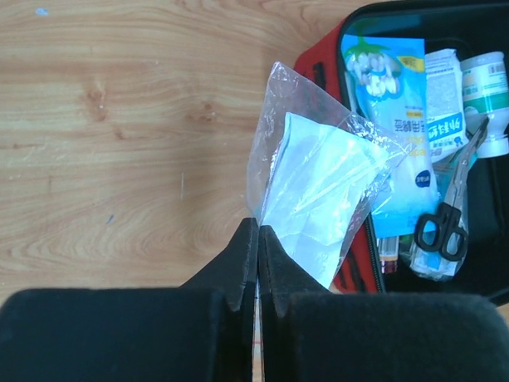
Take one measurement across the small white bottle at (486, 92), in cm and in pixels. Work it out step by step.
Physical size ≈ 9.9 cm
Endpoints: (481, 55), (495, 156)
Size in pixels = √((495 − 481)² + (156 − 55)²) = 102 px
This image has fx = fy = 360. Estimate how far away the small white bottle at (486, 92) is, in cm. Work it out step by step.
Distance = focal length × physical size / size in pixels = 360 × 9.9 / 102 = 34.9 cm
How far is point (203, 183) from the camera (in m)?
0.314
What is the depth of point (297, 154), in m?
0.153
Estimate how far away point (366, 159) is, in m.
0.170
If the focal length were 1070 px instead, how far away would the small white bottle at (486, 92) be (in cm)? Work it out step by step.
Distance = focal length × physical size / size in pixels = 1070 × 9.9 / 102 = 103.9 cm
